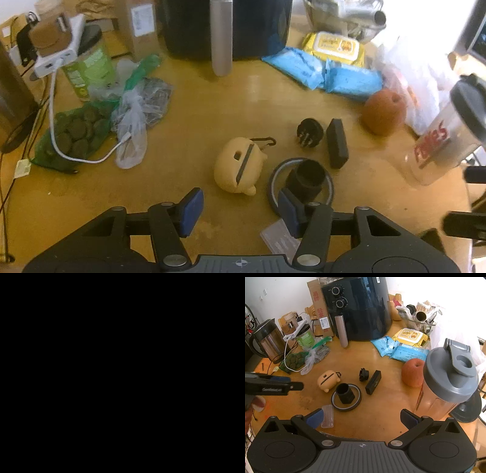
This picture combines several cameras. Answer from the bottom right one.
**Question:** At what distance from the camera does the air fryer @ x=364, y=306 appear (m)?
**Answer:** Looks like 0.375 metres.

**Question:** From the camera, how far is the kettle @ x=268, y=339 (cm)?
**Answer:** That's 46.9 centimetres.

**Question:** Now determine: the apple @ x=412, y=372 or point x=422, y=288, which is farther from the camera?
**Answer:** Point x=422, y=288, I'd say.

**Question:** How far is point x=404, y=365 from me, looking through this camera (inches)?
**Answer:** I'd estimate 12.1 inches.

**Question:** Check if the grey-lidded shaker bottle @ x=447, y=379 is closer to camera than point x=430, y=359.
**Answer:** Yes.

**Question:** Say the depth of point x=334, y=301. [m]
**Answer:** 0.373 metres.

